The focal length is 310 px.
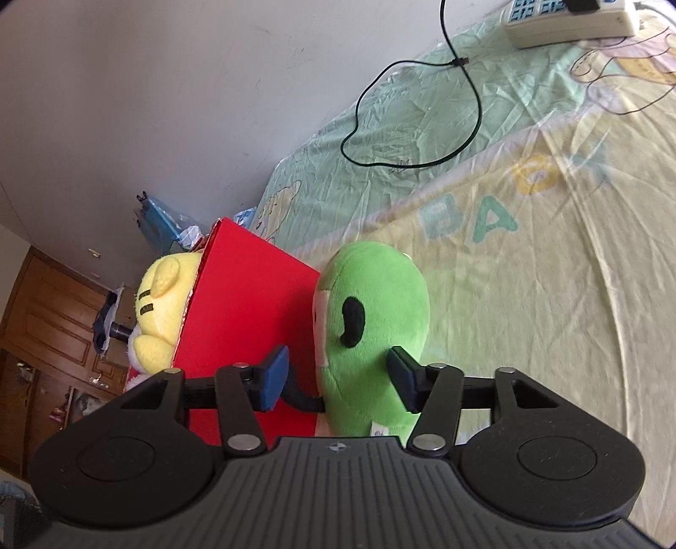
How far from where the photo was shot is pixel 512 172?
0.687ft

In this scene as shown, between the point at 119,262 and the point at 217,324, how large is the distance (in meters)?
1.713

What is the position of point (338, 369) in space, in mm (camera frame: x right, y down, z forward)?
(-1, 45, 142)

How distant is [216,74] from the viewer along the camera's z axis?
0.494 metres

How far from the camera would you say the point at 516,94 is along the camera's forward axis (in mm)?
234

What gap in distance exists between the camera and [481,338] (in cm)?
18.0

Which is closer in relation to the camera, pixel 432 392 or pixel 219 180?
pixel 432 392

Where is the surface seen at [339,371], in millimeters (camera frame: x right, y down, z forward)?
(0, 46, 142)

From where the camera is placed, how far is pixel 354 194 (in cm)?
37.5

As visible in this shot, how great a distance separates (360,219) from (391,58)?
12.67 inches

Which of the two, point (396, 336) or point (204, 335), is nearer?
point (396, 336)

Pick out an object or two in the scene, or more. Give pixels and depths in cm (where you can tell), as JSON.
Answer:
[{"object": "white power strip", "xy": [570, 21]}, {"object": "red box", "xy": [249, 304], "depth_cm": 23.6}, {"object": "yellow plush toy", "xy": [162, 304], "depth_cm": 20.7}, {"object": "blue bag", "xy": [160, 215], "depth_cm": 86.9}, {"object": "green plush toy", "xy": [372, 304], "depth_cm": 14.5}, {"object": "black cable", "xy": [414, 118]}]

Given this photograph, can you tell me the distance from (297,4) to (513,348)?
540 millimetres

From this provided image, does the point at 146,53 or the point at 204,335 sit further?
the point at 146,53

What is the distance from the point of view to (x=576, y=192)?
0.162 meters

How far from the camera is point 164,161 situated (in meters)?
0.732

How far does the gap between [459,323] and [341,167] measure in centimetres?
31.7

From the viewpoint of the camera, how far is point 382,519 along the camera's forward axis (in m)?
0.038
